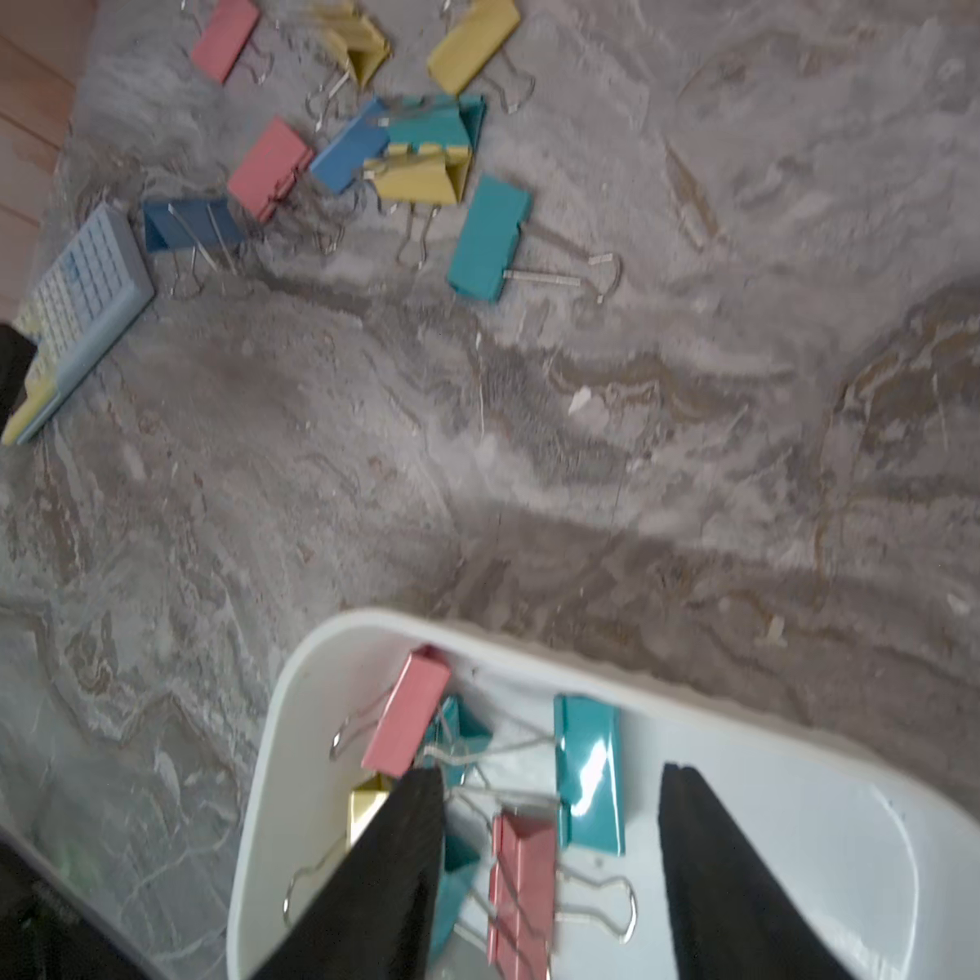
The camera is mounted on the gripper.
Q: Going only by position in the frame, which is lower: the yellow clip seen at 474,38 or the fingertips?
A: the fingertips
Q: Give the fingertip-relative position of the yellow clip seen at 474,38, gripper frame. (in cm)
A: 4.4 to the left, 15.3 up and 28.4 forward
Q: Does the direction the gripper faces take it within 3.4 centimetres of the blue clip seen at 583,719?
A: nope
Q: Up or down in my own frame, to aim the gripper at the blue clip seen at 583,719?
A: down
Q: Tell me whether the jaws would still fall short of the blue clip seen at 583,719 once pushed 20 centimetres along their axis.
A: nope
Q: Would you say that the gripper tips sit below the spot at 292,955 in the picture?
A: nope
